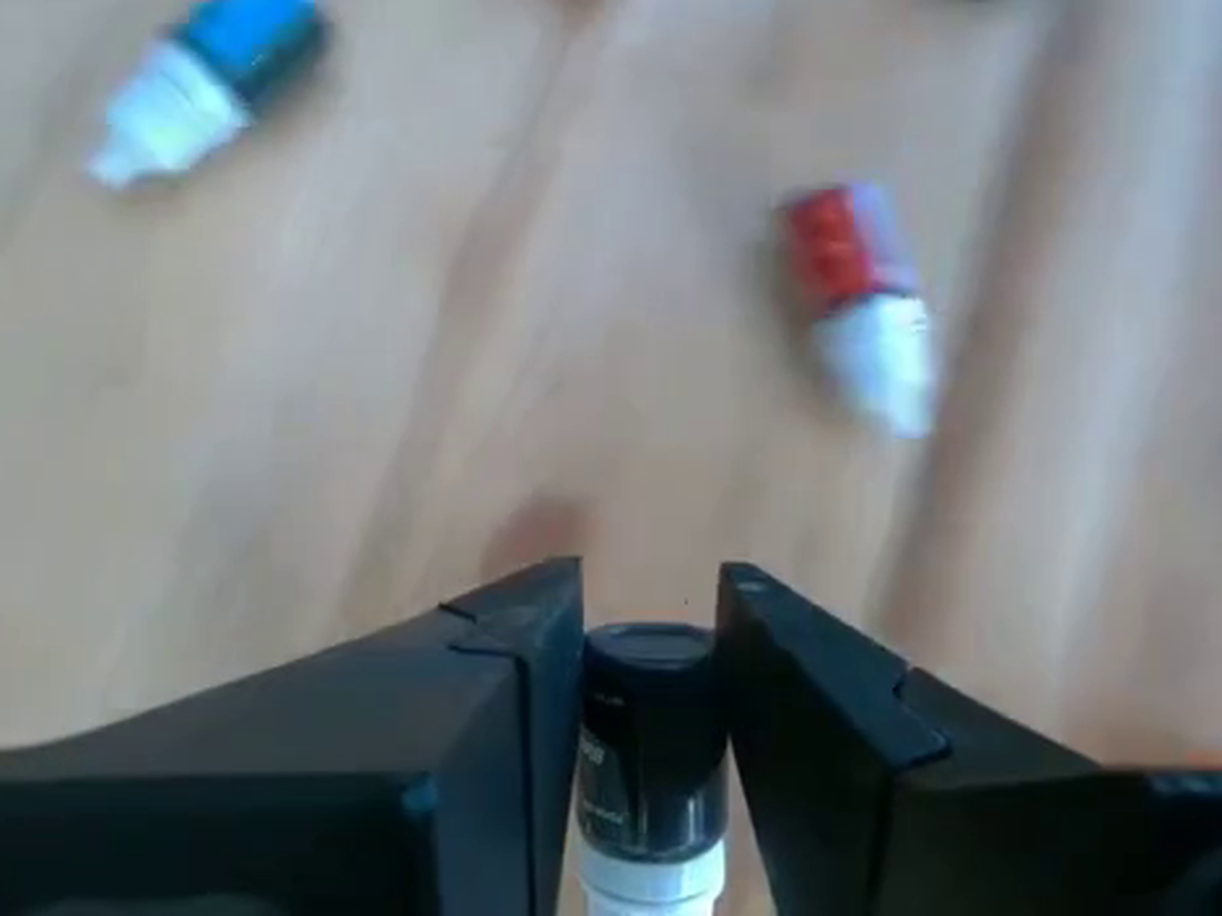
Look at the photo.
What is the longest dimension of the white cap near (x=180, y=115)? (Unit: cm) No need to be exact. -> Somewhere around 3 cm.
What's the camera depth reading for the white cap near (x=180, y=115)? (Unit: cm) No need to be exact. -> 14 cm from the camera.
